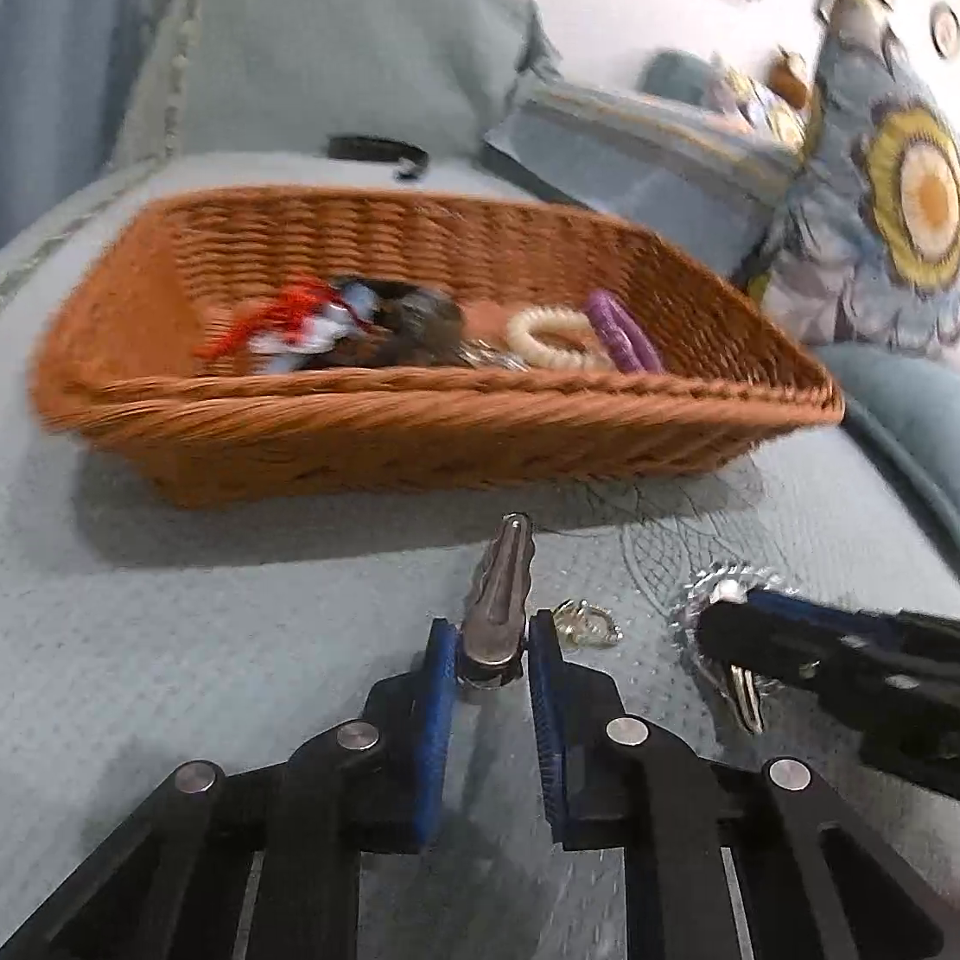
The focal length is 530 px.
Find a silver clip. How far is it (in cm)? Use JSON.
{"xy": [492, 630], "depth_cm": 13.1}
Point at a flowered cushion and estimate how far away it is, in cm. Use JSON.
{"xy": [876, 244], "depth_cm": 32.1}
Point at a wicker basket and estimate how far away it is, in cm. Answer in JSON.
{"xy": [425, 427], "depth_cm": 11.9}
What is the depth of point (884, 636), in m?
0.130
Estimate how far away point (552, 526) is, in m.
0.183
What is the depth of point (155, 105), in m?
0.619
